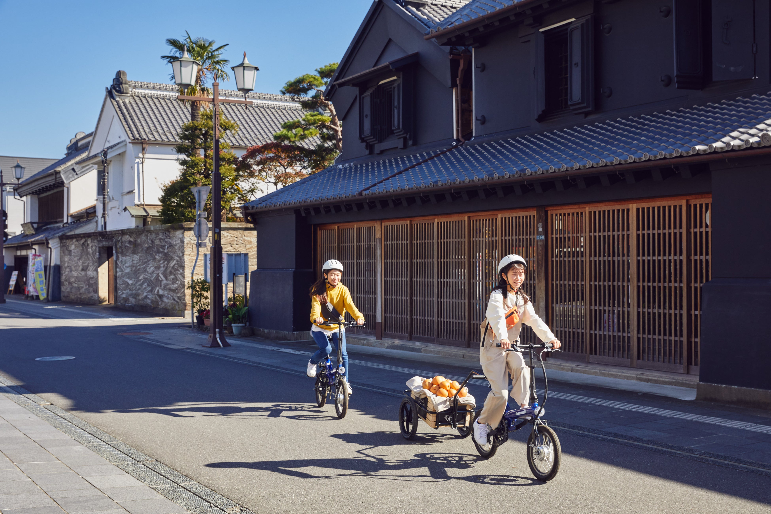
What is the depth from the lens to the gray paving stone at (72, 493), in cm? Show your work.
Opposite edges: (49, 492), (102, 493)
True size across the line of sight ≈ 39.2 cm
Size in pixels = √((102 − 49)² + (493 − 492)²) = 53 px
Focal length ≈ 750 px
Distance from the camera = focal length × true size ÷ size in pixels = 750 × 39.2 ÷ 53 = 554.7 cm
